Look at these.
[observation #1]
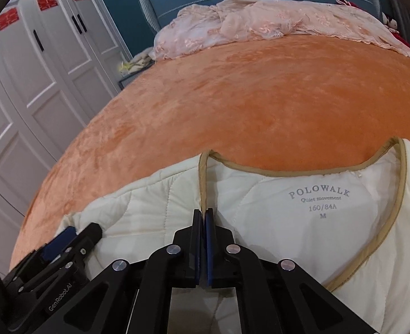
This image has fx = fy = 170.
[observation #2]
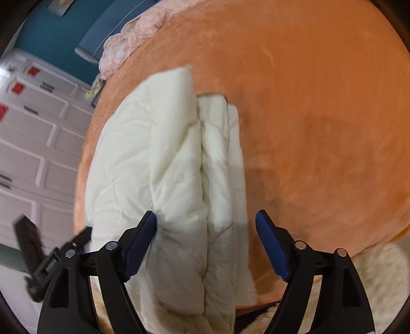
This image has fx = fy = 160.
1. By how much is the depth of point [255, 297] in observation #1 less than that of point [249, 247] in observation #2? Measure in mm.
85 millimetres
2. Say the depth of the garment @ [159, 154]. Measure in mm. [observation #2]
124 millimetres
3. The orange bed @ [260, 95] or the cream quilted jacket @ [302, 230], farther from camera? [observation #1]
The orange bed
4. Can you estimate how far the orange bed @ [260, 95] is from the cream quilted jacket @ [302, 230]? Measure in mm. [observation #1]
192 millimetres
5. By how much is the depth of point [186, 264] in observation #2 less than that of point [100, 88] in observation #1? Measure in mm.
992 millimetres
